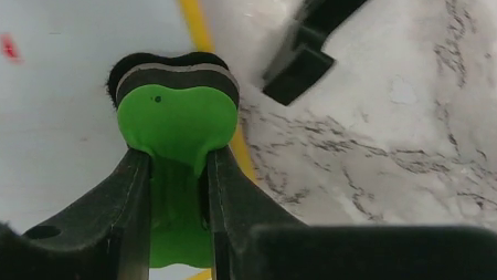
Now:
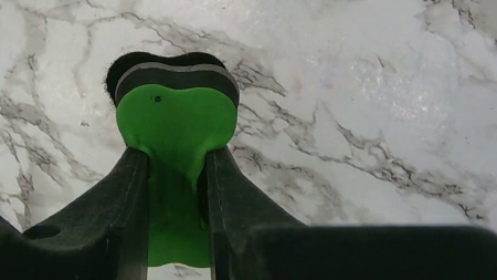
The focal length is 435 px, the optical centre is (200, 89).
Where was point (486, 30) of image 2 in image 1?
hidden
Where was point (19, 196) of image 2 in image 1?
out of view
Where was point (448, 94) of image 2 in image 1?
out of view
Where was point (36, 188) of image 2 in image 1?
out of view
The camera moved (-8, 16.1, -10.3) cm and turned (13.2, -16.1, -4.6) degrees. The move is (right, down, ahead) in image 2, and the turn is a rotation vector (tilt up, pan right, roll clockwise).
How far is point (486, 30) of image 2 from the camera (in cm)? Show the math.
In image 1: hidden, so can't triangulate
Estimated depth ≈ 26.5 cm
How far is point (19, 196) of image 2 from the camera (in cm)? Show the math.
In image 1: out of view, so can't triangulate
Estimated depth ≈ 35.3 cm
